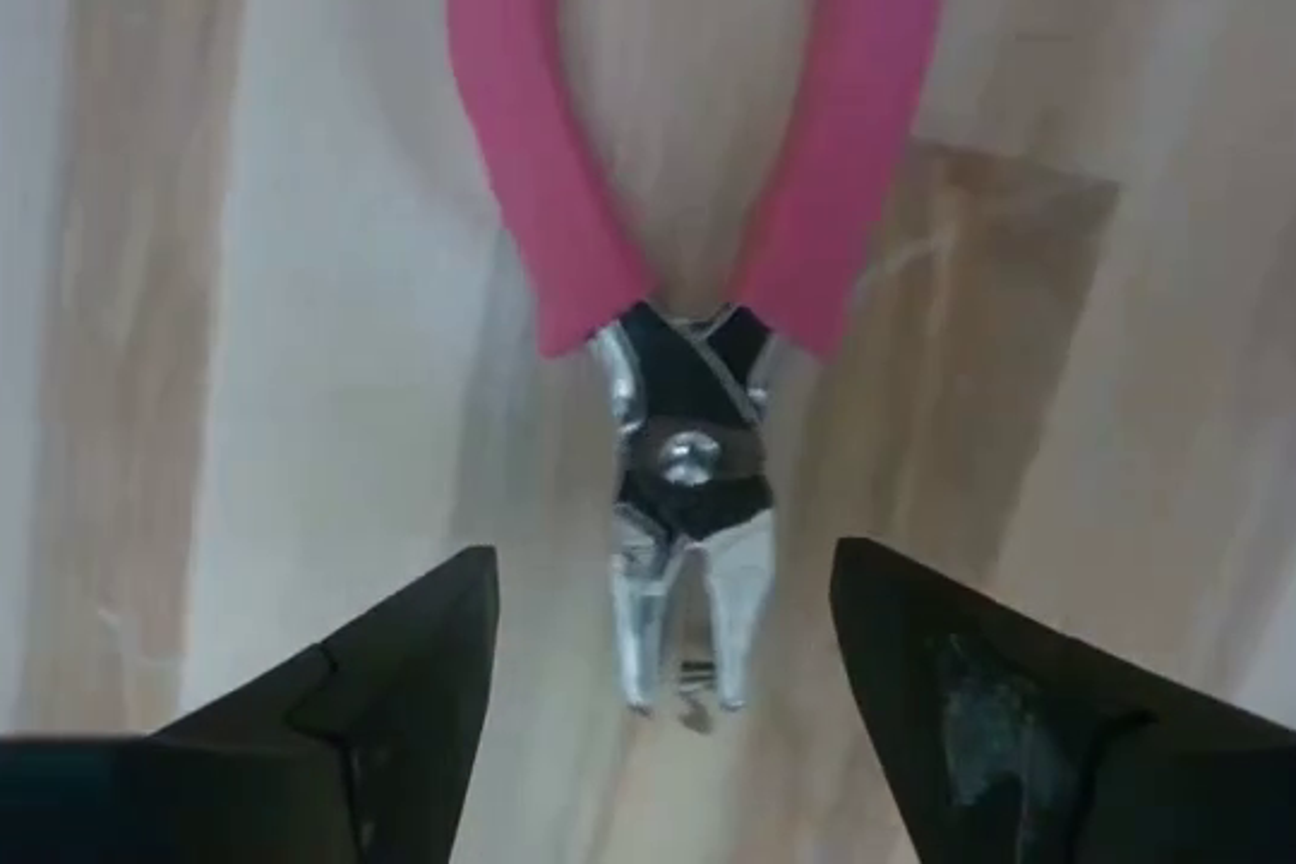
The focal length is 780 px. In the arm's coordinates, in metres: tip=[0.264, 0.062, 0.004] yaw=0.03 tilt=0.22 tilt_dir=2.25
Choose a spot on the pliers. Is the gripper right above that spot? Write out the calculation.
Pliers: pixel (687, 457)
Spot straight below the gripper: (676, 563)
Gap right in the picture: about 0.001 m
Gap up in the picture: about 0.016 m
Picture right, in the arm's axes = (cos(yaw), sin(yaw)) = (cos(0.03), sin(0.03)) = (1.000, 0.030)
Picture up, in the arm's axes = (-sin(yaw), cos(yaw)) = (-0.030, 1.000)
Move = gap right * picture right + gap up * picture up = 0.001 * (1.000, 0.030) + 0.016 * (-0.030, 1.000) = (0.001, 0.016) m
Target = tip + move = (0.264, 0.062) + (0.001, 0.016) = (0.265, 0.078) m
Length of the move = sqrt(0.001^2 + 0.016^2) = 0.016 m
Lined up (within 0.02 m)? 0.016 < 0.02, so yes
